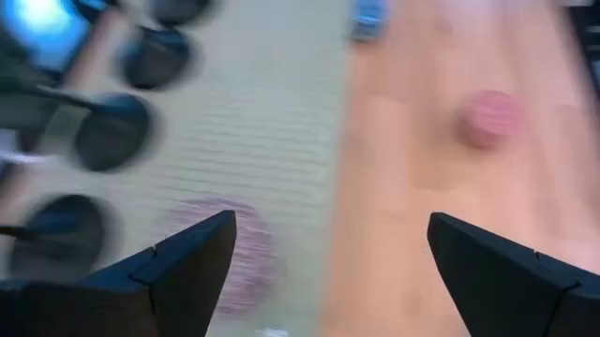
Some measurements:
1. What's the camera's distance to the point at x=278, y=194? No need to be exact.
21 cm.
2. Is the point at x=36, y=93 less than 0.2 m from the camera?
No.
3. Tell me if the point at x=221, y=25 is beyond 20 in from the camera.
No.
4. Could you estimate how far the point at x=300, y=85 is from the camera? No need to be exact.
25 cm.
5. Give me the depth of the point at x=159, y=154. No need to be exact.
23 cm.
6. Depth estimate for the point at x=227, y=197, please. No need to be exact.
21 cm.
